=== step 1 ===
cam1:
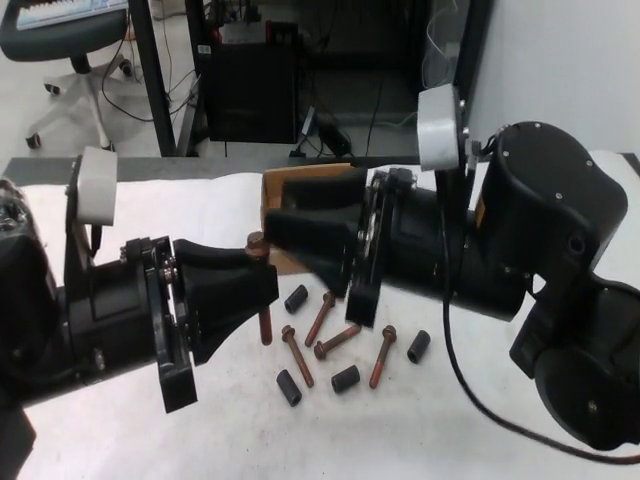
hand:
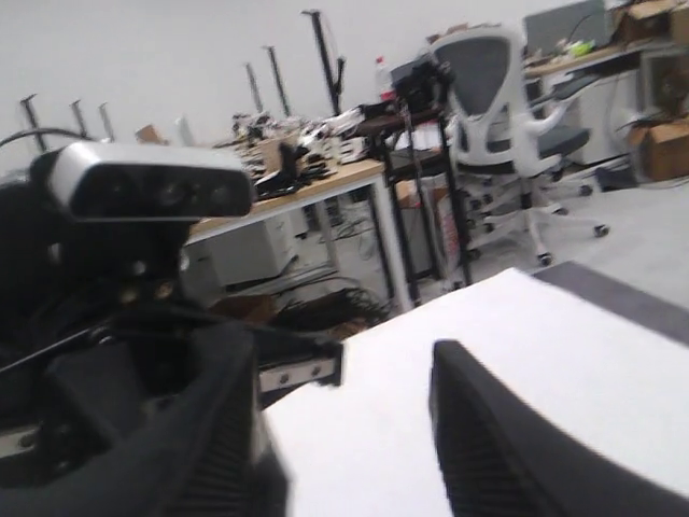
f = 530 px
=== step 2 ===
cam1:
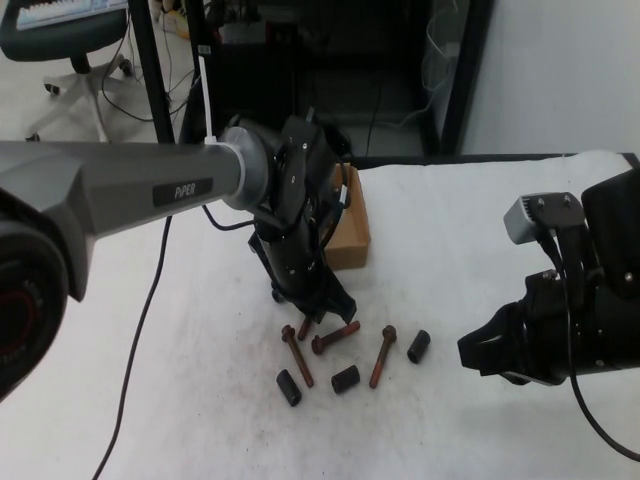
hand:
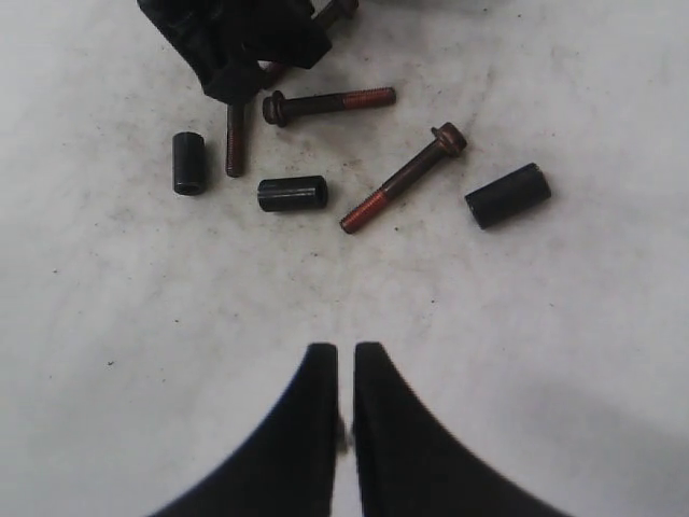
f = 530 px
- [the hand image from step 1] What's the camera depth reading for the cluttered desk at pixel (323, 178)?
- about 1.83m
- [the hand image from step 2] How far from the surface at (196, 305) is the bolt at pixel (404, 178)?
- about 0.14m
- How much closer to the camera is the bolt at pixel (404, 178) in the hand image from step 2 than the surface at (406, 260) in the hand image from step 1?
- 1.86m
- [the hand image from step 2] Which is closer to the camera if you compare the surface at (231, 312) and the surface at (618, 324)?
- the surface at (618, 324)
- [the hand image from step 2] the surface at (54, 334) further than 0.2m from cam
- yes
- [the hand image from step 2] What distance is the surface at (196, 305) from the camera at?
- about 0.30m
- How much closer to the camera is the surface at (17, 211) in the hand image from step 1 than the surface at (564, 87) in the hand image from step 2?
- 0.04m
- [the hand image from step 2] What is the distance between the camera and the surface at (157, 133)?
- about 0.34m
